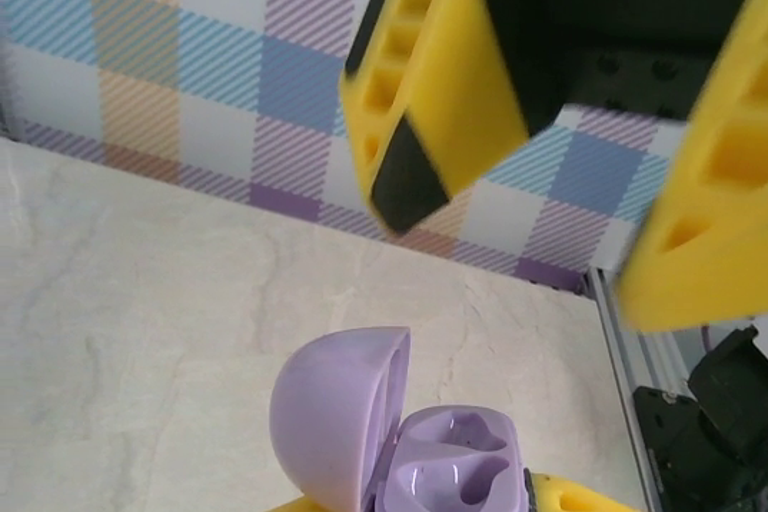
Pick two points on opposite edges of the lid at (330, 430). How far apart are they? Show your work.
Actual size ≈ 2.4 cm
Edges: (316, 501), (351, 331)
Apparent size = √((351 − 316)² + (501 − 331)²) = 174 px
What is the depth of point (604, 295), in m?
0.691
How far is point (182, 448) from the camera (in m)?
0.379
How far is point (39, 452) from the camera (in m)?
0.350
